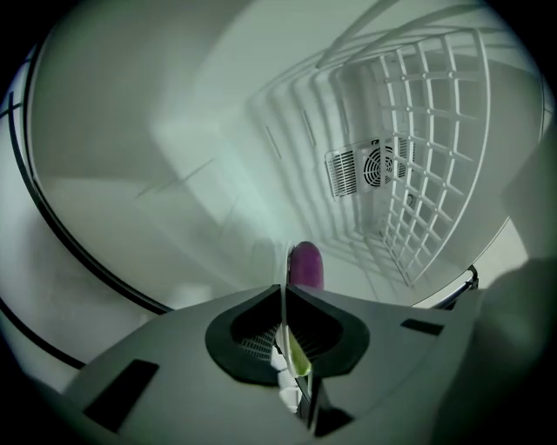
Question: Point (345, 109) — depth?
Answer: approx. 0.134 meters

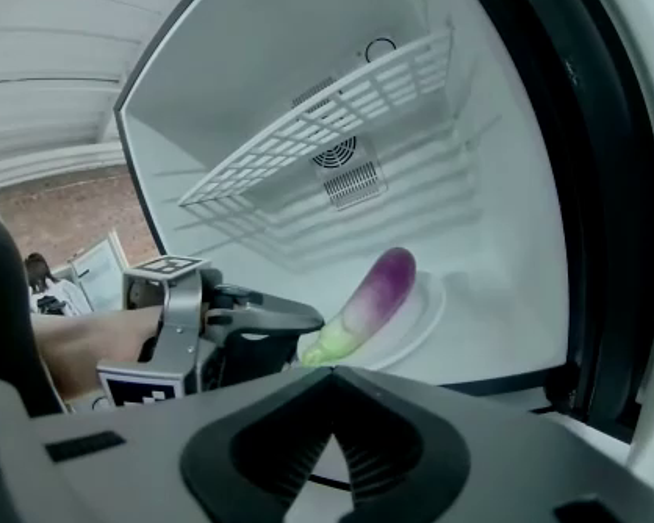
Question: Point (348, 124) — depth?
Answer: approx. 0.240 meters

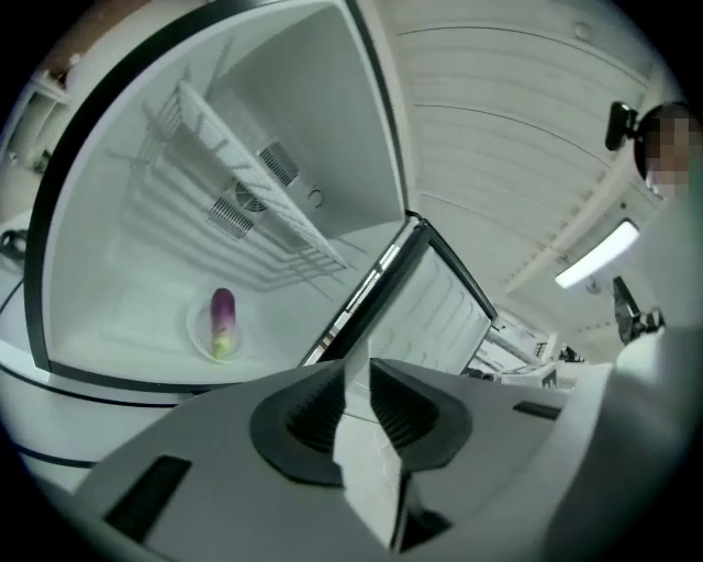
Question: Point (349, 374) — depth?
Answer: approx. 0.259 meters

